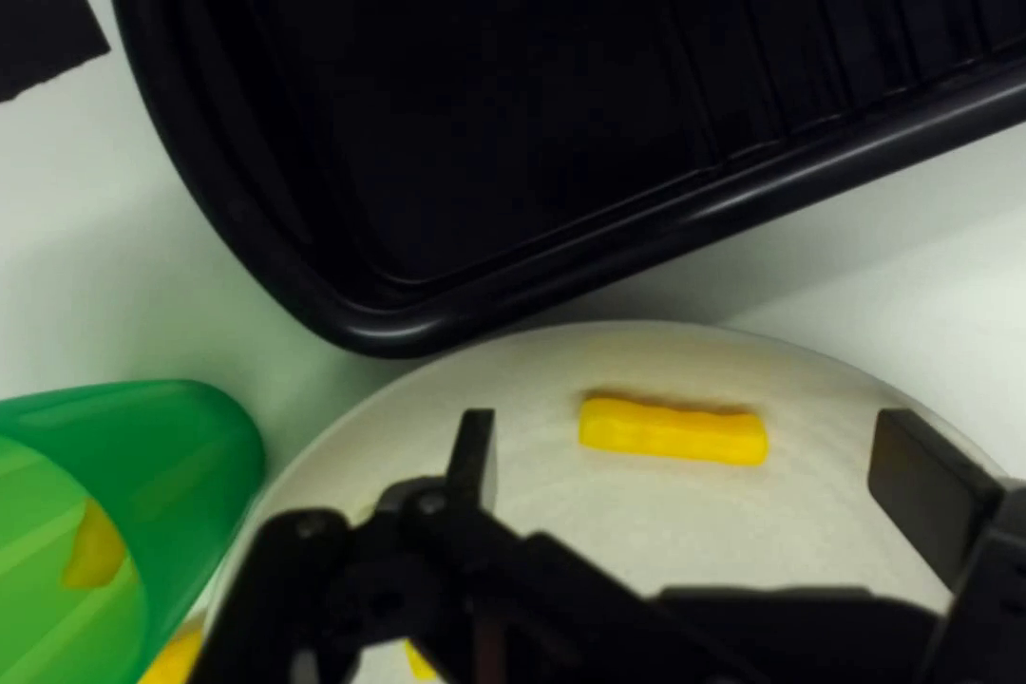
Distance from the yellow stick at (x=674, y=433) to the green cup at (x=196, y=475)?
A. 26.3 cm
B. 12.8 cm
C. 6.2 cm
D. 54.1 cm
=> B.
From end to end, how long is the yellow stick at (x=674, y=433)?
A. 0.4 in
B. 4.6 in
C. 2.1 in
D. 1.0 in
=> C.
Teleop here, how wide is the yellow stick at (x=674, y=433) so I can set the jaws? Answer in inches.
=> 0.5 in
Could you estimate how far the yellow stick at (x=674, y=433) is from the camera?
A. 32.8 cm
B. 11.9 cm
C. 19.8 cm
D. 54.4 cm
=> C.
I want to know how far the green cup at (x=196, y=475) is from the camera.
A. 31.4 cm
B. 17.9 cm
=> B.
